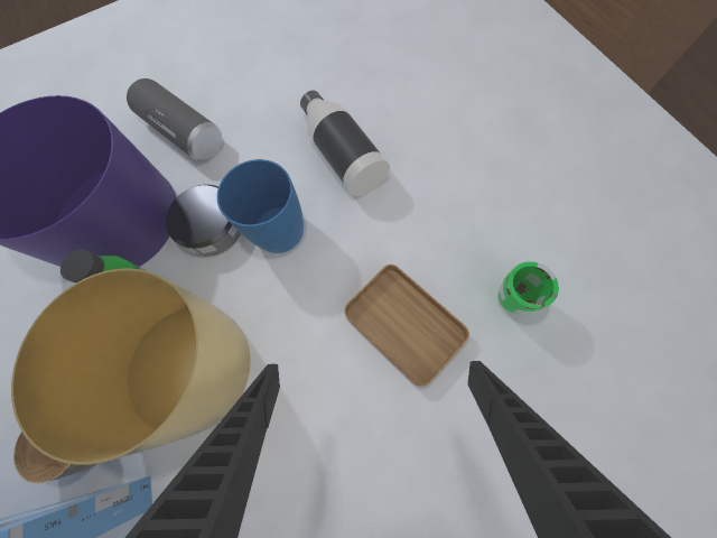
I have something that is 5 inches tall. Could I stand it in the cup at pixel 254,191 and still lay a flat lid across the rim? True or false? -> false
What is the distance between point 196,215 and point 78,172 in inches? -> 8
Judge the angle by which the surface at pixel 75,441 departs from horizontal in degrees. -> 90
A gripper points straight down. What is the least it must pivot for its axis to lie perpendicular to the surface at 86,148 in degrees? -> 89
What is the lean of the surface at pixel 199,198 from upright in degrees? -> 90
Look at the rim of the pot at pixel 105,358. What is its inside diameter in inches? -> 6
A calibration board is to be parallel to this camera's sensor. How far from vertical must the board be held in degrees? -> 71
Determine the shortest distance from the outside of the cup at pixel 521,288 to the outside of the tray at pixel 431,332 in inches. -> 2
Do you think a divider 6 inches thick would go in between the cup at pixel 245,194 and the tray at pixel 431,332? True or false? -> false
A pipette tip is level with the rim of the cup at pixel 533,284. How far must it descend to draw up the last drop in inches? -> 2
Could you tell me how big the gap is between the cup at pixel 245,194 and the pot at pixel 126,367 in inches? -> 3
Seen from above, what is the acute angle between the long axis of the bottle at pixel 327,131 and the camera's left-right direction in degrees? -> 58
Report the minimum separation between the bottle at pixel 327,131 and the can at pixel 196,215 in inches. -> 5
